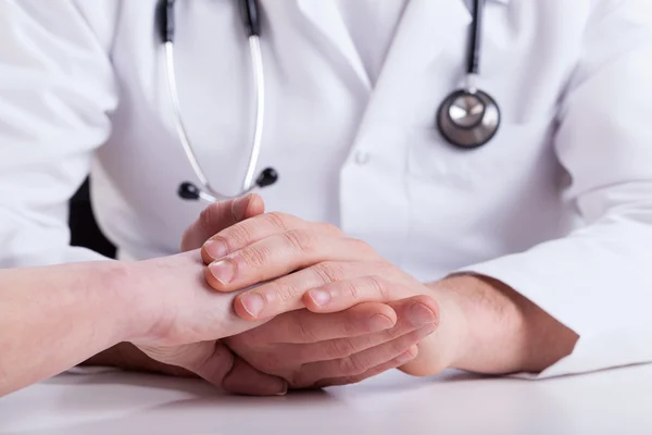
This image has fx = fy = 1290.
The stethoscope chest piece near [468, 119] has a width of 4.5 cm.
The stethoscope chest piece near [468, 119] lies at roughly 92.2 cm from the camera.
